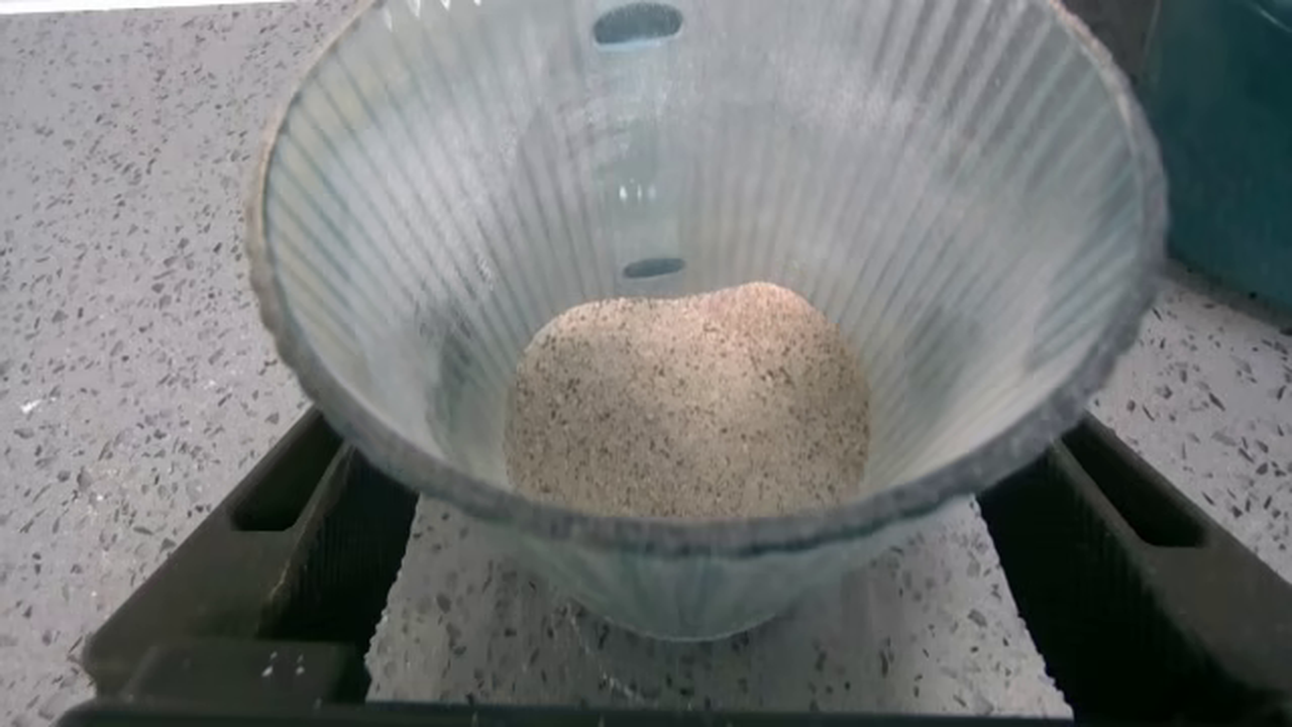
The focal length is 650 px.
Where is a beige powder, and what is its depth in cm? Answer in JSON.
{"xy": [689, 402], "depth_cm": 15.9}
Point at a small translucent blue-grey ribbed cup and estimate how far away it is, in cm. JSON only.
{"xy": [899, 194], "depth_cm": 12.3}
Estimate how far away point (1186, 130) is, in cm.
14.4
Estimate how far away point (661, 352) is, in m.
0.165
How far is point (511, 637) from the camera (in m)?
0.141
